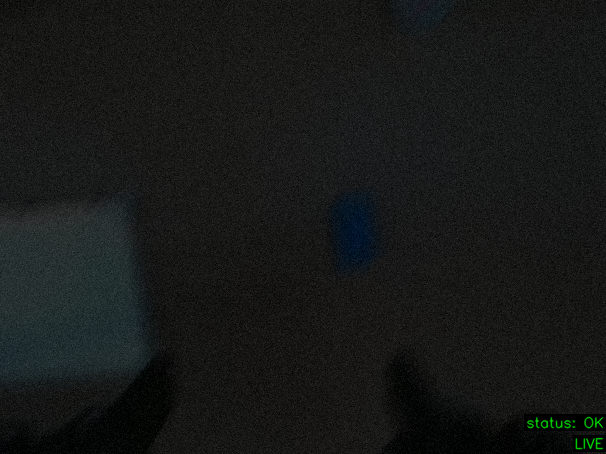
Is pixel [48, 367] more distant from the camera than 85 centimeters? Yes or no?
no
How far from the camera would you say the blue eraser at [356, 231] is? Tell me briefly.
56.7 centimeters, roughly.
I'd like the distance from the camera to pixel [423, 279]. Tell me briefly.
60.5 centimeters, roughly.
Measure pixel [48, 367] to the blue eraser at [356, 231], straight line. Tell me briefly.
~57.3 centimeters
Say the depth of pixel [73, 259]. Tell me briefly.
60.0 centimeters.
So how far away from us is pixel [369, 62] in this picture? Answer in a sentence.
It's roughly 56.6 centimeters from the lens.
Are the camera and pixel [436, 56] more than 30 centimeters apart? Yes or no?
yes
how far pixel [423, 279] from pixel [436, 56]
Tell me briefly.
35.4 centimeters
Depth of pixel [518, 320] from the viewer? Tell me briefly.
Around 61.2 centimeters.
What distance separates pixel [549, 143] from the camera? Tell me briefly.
57.7 centimeters.
